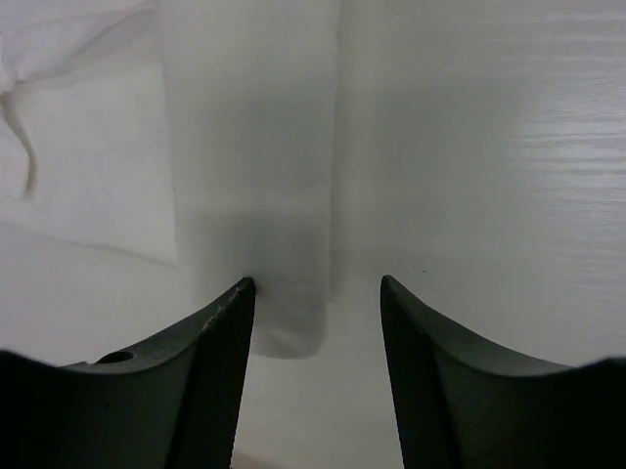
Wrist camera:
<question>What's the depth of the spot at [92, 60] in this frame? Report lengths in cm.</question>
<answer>That's 17.7 centimetres.</answer>
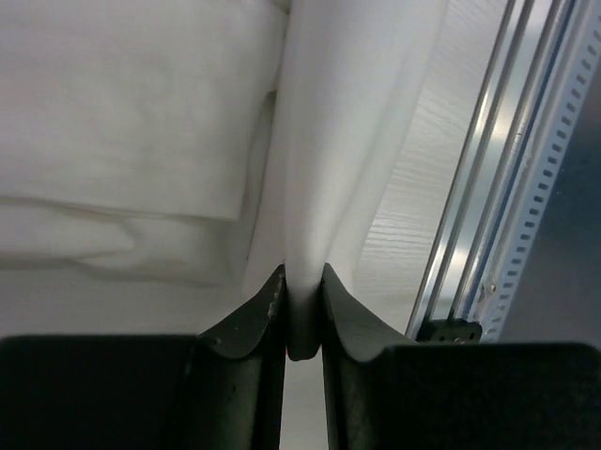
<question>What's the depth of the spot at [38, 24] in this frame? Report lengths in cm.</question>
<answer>That's 11.4 centimetres.</answer>
